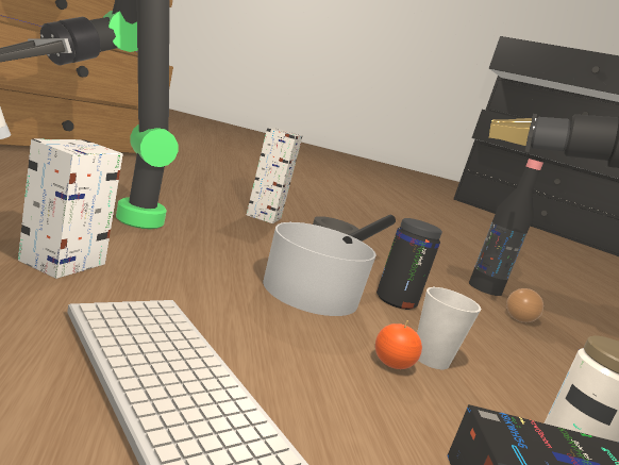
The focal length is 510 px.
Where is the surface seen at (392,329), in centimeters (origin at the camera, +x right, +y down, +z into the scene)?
(10.9, 12.7, 66.7)

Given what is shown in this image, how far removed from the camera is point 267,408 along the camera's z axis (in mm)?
519

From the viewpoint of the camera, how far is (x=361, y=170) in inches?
106.80

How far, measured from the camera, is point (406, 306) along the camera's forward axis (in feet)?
2.94

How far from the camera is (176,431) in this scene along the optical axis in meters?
0.42

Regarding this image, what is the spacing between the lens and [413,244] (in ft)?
2.84

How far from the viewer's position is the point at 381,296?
909 millimetres

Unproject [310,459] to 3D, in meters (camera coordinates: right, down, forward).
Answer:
(0.000, 0.208, 0.463)

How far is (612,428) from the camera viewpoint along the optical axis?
21.37 inches

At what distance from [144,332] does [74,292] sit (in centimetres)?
14.4

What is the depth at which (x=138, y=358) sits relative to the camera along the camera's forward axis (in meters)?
0.51

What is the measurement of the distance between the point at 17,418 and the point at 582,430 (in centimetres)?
56.0

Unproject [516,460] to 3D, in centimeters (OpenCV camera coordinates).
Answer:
(17.8, 19.6, 43.8)

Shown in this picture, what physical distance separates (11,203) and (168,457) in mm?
671

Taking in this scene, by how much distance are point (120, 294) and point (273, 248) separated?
0.24 metres

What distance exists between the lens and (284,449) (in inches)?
17.39

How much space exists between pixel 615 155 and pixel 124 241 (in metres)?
0.75
